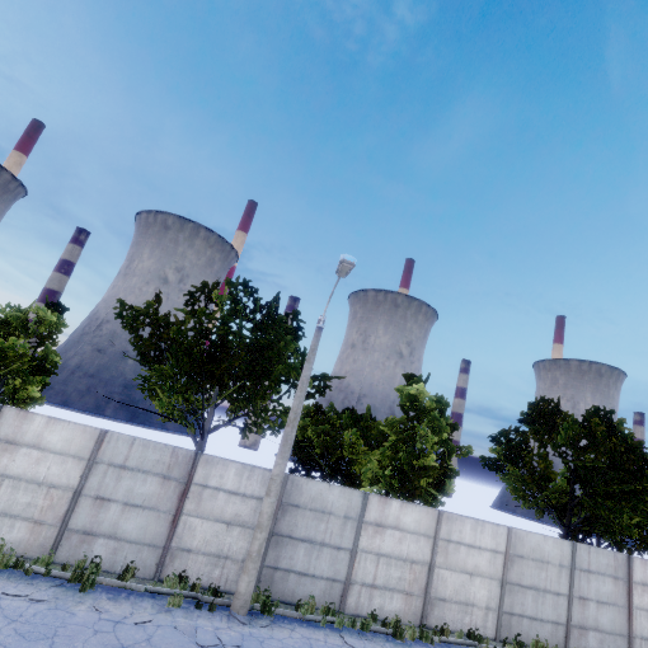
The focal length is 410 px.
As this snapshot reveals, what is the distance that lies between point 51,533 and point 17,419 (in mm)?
3417

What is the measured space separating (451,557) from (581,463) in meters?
8.46

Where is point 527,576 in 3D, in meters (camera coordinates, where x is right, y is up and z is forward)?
(7.60, -9.38, 14.44)

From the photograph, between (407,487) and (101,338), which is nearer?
(407,487)

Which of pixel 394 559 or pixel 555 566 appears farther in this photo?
pixel 555 566

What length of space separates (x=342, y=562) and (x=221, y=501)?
4.47 m

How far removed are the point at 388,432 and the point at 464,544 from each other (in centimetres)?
492

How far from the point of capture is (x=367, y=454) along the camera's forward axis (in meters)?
17.2

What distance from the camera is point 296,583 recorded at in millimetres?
13056

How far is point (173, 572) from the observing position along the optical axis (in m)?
12.4

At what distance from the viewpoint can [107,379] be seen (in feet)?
256

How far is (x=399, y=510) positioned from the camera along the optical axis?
14.2 metres

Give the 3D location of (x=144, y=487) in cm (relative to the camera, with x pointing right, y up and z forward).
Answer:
(-543, -505, 1295)

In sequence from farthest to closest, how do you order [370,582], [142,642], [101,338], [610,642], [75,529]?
1. [101,338]
2. [610,642]
3. [370,582]
4. [75,529]
5. [142,642]

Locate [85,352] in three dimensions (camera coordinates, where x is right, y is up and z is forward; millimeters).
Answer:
(-44508, -5646, 80908)

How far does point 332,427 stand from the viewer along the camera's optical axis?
1918cm

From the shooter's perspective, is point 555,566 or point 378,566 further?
point 555,566

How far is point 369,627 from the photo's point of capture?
1226 centimetres

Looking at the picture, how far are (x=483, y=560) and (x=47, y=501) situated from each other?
563 inches

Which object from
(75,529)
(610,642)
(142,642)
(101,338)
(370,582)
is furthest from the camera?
(101,338)

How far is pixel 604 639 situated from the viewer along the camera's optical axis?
14.4 meters

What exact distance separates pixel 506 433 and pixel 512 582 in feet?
25.6

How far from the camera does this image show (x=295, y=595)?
42.6ft
